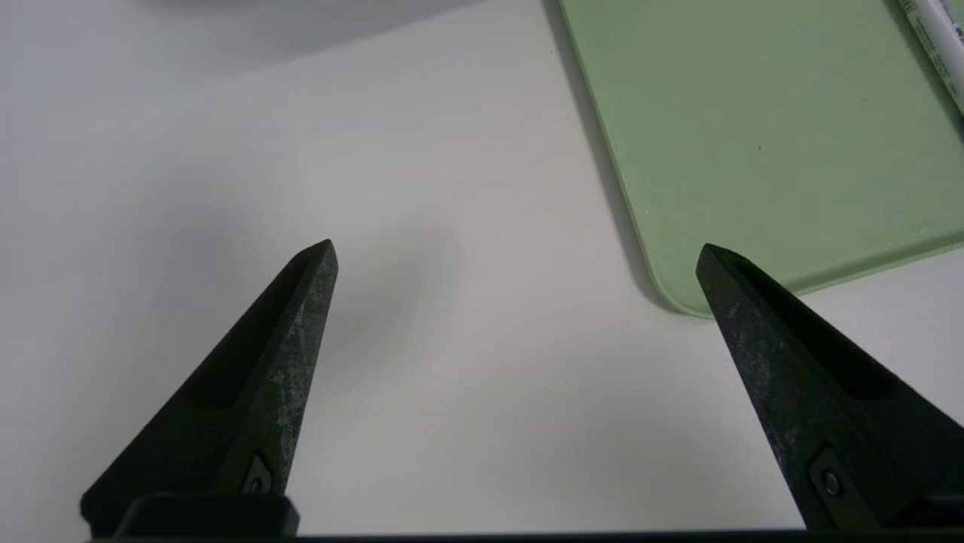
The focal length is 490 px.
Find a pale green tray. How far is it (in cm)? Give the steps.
Pixel: (781, 123)
Opposite edges: (615, 166), (932, 72)
Span in the image = sqrt((932 - 615)^2 + (166 - 72)^2) = 331 px
Physical span: about 19.7 cm
Distance from the camera = focal length * physical span / span in the image = 490 * 19.7 / 331 = 29.2 cm
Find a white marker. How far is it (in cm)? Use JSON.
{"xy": [938, 31], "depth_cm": 27.3}
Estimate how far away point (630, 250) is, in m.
0.285
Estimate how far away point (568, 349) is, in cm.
28.1
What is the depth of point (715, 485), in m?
0.271
